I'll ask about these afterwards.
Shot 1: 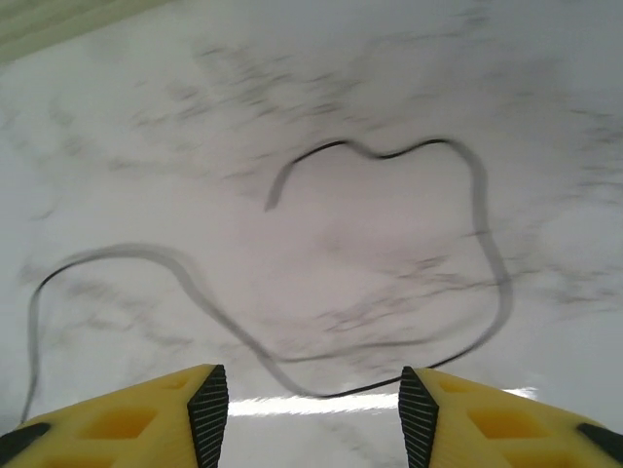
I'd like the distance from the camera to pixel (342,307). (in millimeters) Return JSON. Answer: {"answer_mm": 202}
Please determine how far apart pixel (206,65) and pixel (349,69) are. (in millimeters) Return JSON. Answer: {"answer_mm": 79}
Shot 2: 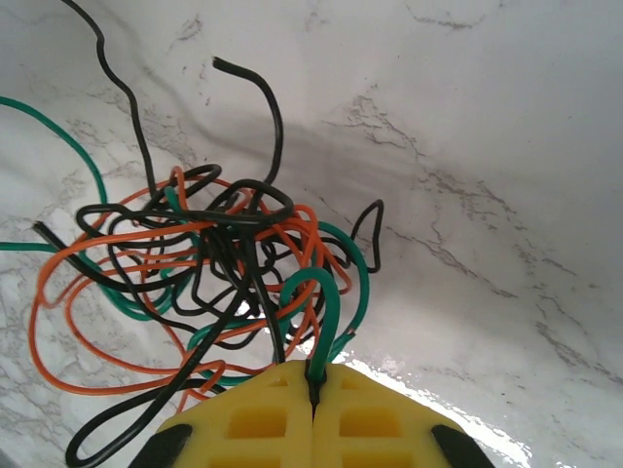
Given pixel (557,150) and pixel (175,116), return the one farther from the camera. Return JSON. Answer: {"answer": "pixel (175,116)"}
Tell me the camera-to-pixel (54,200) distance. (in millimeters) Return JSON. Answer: {"answer_mm": 206}
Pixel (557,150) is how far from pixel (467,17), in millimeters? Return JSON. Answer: {"answer_mm": 51}
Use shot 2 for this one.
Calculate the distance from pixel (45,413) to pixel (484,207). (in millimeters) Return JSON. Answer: {"answer_mm": 262}
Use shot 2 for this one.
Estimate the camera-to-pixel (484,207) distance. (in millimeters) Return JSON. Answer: {"answer_mm": 125}
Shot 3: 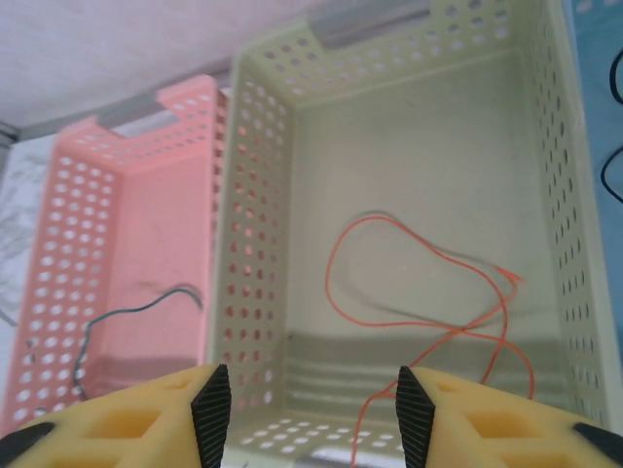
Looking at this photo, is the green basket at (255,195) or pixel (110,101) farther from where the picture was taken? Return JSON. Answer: {"answer": "pixel (110,101)"}
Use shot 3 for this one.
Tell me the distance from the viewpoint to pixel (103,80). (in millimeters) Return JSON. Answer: {"answer_mm": 478}
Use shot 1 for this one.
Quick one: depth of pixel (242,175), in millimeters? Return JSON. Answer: {"answer_mm": 208}
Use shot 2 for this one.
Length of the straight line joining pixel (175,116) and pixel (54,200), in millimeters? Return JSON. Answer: {"answer_mm": 94}
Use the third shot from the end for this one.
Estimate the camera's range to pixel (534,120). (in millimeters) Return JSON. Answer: {"answer_mm": 176}
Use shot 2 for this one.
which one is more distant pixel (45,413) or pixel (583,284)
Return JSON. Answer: {"answer": "pixel (45,413)"}
